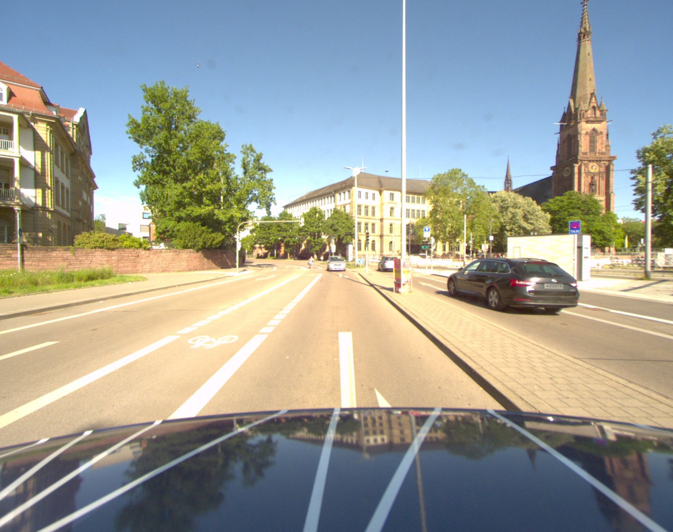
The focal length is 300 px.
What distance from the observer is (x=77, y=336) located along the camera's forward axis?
6837 mm

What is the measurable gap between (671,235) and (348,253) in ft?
169

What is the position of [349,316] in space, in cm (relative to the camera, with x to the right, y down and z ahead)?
(37, 138, 828)

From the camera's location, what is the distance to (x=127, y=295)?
13.3m

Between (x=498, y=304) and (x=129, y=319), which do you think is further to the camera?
(x=129, y=319)

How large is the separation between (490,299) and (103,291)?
54.5ft

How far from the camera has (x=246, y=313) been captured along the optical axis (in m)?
9.17

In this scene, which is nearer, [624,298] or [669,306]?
[669,306]

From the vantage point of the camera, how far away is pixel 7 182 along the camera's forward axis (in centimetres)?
2847

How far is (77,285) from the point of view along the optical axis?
14.9m

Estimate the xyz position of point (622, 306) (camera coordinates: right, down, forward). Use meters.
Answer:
(9.56, 1.35, 9.91)

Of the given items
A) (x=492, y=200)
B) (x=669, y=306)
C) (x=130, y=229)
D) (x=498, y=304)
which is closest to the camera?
(x=498, y=304)

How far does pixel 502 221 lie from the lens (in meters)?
67.6

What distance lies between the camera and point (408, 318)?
7.29 meters

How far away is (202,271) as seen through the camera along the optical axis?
103ft

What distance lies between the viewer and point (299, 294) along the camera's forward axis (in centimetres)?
1338

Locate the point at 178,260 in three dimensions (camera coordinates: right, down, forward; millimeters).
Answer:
(-15401, -532, 29248)

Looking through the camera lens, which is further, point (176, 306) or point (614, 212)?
point (614, 212)

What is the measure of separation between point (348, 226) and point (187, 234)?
4113 cm

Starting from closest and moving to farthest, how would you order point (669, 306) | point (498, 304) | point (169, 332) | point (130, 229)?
point (169, 332) → point (498, 304) → point (669, 306) → point (130, 229)

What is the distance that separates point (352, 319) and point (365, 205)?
237ft

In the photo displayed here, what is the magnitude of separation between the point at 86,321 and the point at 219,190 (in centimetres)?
2584

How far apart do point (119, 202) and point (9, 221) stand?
52.8 metres
